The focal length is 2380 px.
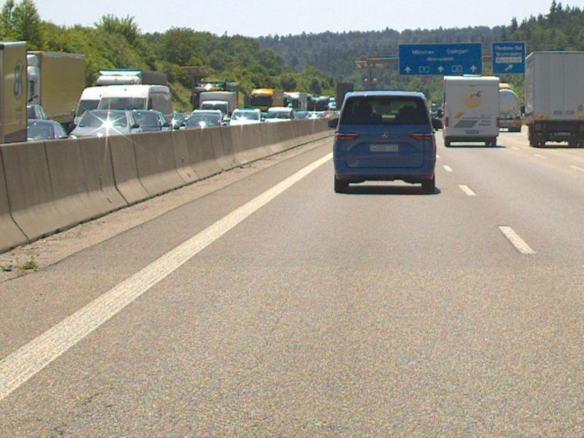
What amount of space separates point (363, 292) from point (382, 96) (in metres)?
22.9

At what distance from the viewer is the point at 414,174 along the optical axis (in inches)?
1683

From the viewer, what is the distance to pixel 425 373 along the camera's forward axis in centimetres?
1344

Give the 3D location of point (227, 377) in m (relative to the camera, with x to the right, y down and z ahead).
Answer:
(-0.36, 0.88, 13.39)

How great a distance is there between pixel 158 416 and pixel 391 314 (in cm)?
582

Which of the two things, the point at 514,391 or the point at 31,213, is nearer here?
the point at 514,391

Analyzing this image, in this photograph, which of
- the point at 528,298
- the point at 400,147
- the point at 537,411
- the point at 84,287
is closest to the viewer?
the point at 537,411

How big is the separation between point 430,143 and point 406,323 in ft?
83.3

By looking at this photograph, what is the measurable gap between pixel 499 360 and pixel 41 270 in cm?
853

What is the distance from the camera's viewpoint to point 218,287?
19.9 metres

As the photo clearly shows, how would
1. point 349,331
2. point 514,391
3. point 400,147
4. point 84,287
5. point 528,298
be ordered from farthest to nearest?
point 400,147 > point 84,287 > point 528,298 > point 349,331 > point 514,391

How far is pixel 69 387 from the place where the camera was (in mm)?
12879

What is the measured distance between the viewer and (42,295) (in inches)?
752

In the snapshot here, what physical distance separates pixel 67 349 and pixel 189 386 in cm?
216

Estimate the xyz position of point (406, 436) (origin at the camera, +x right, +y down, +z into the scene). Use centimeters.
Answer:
(52, 99, 1089)

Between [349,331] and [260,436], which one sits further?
[349,331]

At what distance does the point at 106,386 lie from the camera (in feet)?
42.2

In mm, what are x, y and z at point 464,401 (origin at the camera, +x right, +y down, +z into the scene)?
(883, 931, 12218)

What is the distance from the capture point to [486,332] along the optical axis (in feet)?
52.7

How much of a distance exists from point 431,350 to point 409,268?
731 cm

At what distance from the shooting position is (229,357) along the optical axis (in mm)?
14408

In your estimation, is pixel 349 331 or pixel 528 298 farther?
pixel 528 298

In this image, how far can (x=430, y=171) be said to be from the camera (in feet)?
137
